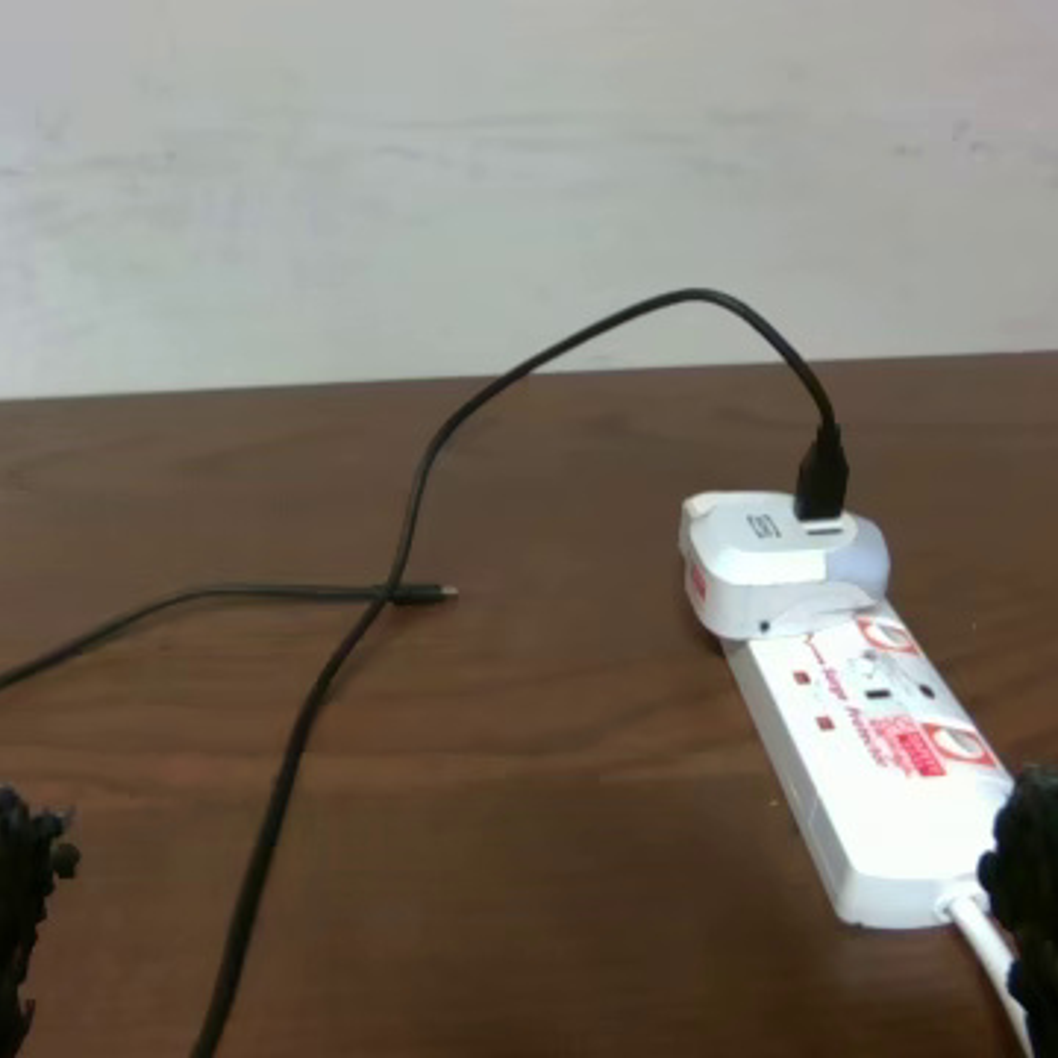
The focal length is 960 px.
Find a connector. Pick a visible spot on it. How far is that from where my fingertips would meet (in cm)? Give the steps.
Where the fingertips would meet: pixel (494, 874), depth ≈ 9.5 cm
Connector: pixel (821, 468), depth ≈ 34.3 cm
Forward = object depth − fingertip depth = 34.3 − 9.5 = 24.8 cm
Right of the fingertips ≈ 11.7 cm
Down from the fingertips ≈ -5.5 cm
Total distance = √(forward² + right² + down²) = √(24.8² + 11.7² + (-5.5)²) = 28.0 cm
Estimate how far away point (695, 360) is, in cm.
61.7
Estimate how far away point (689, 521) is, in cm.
37.9
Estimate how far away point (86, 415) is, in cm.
58.5
